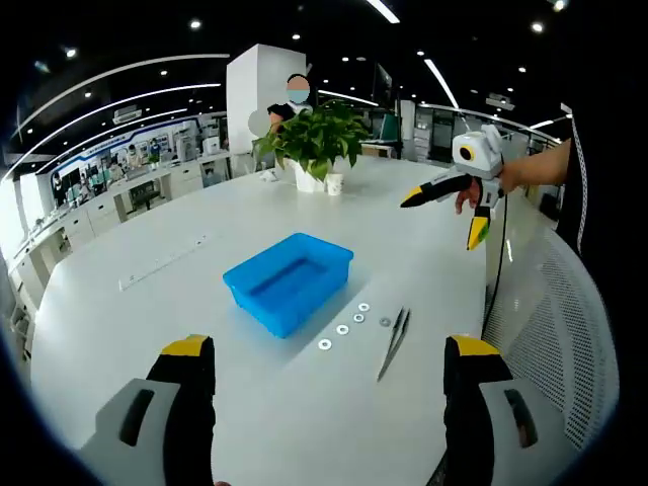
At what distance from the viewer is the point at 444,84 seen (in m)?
3.486

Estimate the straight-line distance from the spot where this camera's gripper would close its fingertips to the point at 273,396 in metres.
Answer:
0.136

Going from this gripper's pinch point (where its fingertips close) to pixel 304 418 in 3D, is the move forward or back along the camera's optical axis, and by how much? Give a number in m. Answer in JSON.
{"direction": "forward", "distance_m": 0.043}

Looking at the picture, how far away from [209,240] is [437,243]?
54.8 cm

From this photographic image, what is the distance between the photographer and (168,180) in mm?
2076

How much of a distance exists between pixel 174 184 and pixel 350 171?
7.531 feet

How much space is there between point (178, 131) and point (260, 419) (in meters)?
6.139

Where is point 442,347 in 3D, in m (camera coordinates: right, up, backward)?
(0.147, -0.134, -0.224)

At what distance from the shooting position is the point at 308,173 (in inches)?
28.91

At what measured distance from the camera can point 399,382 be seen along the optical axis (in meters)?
0.192

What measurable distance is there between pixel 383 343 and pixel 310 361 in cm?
9.2

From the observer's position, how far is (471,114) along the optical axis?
3843 millimetres

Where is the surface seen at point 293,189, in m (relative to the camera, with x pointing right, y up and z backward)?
(-0.140, 0.211, -0.814)

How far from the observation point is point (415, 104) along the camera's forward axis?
176.27 inches

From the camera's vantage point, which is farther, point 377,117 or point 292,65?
point 377,117

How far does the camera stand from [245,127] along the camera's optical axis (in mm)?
2876

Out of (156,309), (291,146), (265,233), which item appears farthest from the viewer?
(291,146)

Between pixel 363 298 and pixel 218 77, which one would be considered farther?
pixel 218 77

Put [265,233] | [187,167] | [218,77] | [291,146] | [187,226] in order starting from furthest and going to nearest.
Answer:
1. [218,77]
2. [187,167]
3. [291,146]
4. [187,226]
5. [265,233]

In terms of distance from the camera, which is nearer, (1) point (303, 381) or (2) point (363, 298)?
(1) point (303, 381)

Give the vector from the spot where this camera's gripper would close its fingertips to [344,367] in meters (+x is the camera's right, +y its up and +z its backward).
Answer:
(0.014, -0.082, -0.099)

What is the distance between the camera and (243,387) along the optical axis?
184mm

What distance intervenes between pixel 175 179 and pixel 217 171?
5.987 feet

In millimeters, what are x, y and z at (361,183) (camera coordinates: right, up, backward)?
(142, 258, -890)

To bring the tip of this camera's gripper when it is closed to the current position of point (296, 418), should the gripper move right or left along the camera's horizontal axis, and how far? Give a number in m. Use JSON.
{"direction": "left", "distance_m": 0.036}

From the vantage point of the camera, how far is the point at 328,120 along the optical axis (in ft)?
2.012

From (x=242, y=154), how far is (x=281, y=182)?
2.718 meters
